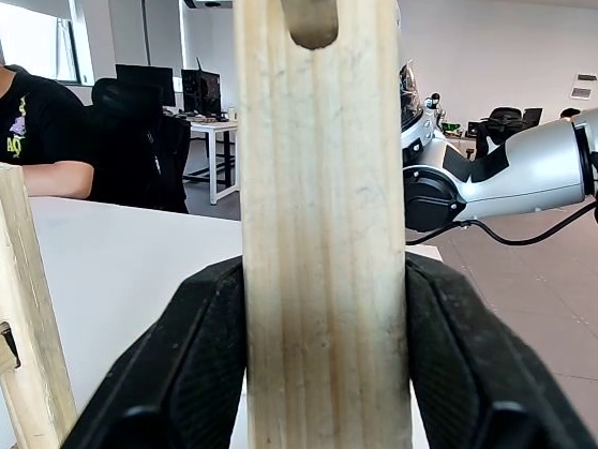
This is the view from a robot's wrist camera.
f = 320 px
Where along the depth axis is pixel (2, 204), counting from the camera?
A: 12 cm
B: 19 cm
B

depth of pixel (424, 355)
A: 18 cm
B: 7 cm
C: 4 cm
D: 11 cm
B

I'd like the distance from the camera to pixel (242, 353).
A: 15 cm
B: 29 cm
C: 4 cm
D: 8 cm
D

How far back from the lens is pixel (47, 141)?
A: 92 cm
B: 145 cm
C: 58 cm
D: 37 cm
A

What's the camera's distance to pixel (384, 100)?
A: 8 cm
B: 13 cm
A

